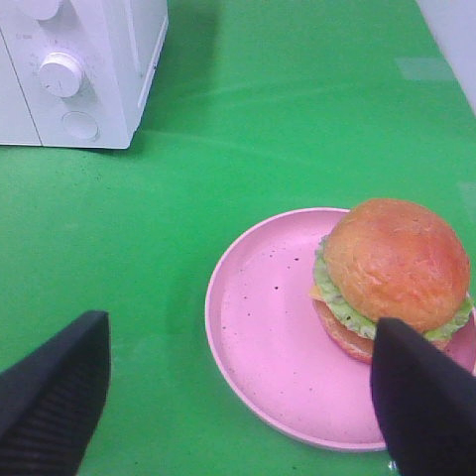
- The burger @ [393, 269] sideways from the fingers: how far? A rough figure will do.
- Probably 100 mm right.
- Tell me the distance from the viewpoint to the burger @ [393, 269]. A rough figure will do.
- 326 mm, roughly.
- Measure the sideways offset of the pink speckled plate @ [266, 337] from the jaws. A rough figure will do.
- 20 mm right, roughly.
